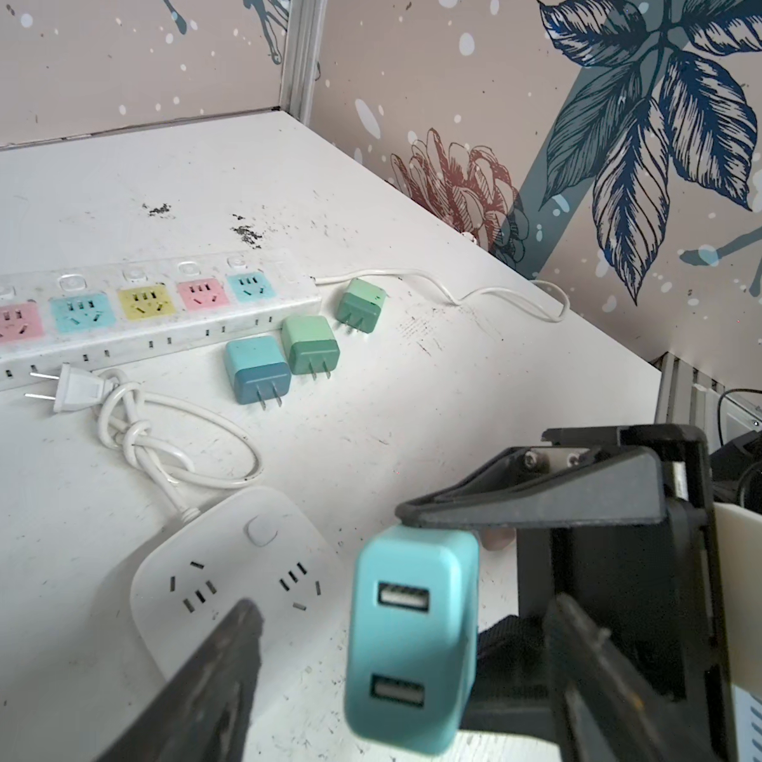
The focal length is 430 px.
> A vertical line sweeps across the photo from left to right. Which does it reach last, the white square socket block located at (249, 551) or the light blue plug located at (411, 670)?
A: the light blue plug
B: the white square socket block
A: the light blue plug
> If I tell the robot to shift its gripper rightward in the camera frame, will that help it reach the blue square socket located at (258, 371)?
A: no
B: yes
A: no
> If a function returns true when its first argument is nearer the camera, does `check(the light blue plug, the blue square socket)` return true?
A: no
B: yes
B: yes
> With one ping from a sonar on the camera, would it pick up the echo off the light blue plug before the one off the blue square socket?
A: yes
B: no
A: yes
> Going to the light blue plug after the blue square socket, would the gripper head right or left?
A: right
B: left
A: right
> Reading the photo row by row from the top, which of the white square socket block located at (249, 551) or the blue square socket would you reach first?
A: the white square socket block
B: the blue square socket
B: the blue square socket
